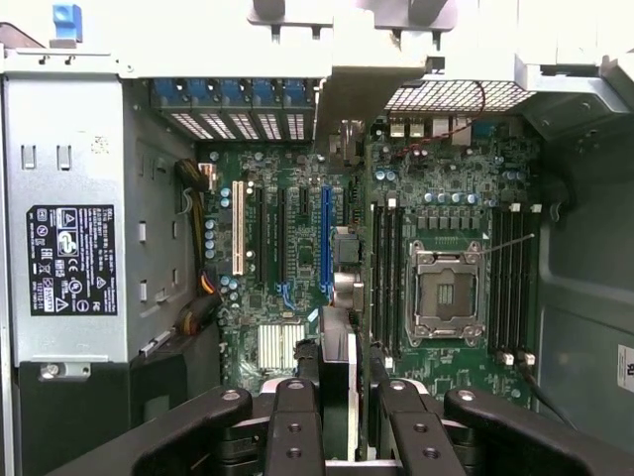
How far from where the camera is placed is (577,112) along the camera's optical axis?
270 millimetres

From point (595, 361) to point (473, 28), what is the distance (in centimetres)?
32.4

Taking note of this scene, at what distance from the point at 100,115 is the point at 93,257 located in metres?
0.081

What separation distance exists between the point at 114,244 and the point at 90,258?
1.6 cm

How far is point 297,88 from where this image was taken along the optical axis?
0.249m

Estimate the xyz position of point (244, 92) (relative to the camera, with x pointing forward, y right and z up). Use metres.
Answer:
(0.253, -0.047, 0.098)

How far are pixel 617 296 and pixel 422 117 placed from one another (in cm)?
20.5

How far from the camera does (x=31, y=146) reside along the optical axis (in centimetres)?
22.0

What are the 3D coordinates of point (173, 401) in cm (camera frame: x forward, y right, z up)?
(25.7, -9.4, -10.5)

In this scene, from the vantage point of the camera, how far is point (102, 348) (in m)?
0.227

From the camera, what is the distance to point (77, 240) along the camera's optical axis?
22.3cm

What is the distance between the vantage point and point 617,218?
0.915 ft

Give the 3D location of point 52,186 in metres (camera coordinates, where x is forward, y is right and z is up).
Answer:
(0.221, -0.151, 0.032)

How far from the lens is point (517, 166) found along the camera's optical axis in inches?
14.65

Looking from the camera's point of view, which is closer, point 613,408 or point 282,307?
point 613,408

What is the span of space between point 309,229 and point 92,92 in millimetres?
206

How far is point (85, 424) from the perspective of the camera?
227mm

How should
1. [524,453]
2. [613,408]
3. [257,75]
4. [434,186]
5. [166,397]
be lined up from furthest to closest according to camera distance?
1. [434,186]
2. [613,408]
3. [166,397]
4. [257,75]
5. [524,453]

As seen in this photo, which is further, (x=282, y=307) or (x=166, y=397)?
(x=282, y=307)

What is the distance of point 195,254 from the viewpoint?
36.0 centimetres

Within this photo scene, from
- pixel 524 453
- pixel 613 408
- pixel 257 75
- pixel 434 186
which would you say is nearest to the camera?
pixel 524 453

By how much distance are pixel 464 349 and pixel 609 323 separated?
126mm

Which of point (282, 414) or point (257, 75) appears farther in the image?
point (257, 75)
